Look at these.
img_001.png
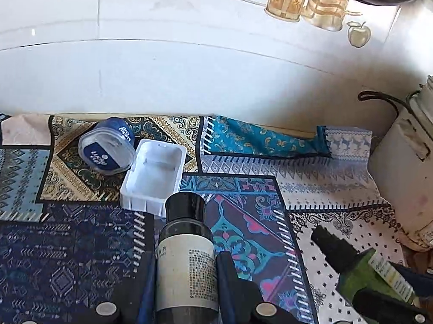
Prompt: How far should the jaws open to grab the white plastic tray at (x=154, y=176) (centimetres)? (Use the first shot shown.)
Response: About 7.2 cm.

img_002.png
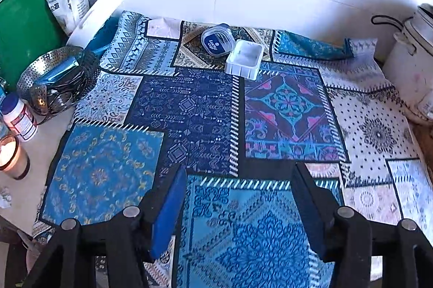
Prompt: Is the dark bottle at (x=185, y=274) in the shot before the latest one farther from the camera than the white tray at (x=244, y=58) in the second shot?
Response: No.

